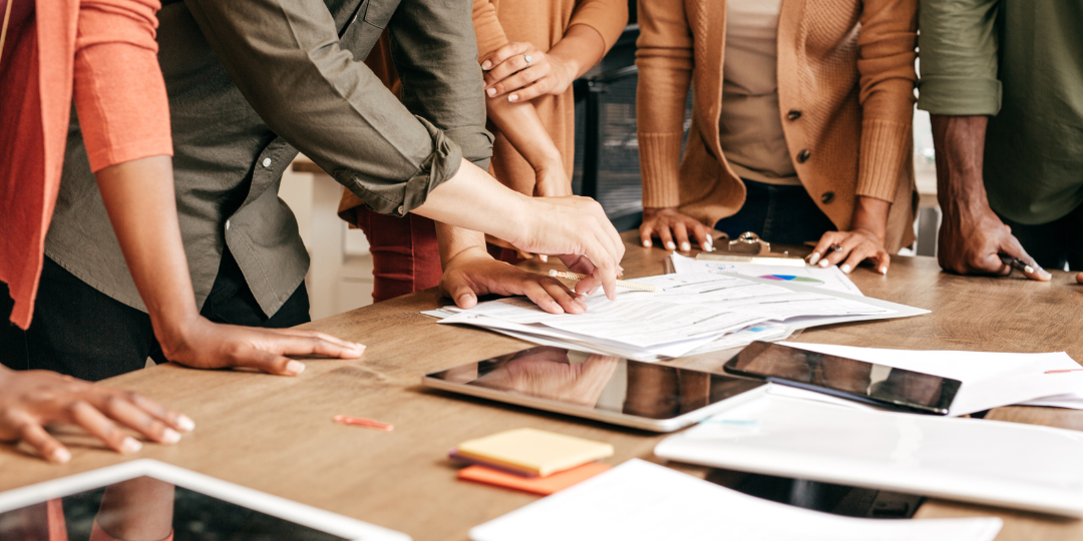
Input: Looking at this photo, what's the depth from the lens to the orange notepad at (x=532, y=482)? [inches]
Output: 23.6 in
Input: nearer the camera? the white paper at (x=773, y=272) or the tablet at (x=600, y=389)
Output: the tablet
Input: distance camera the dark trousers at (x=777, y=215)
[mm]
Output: 1519 mm
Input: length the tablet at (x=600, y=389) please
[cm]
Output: 22.2 cm
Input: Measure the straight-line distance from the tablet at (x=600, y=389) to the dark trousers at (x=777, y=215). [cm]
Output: 86.9 cm
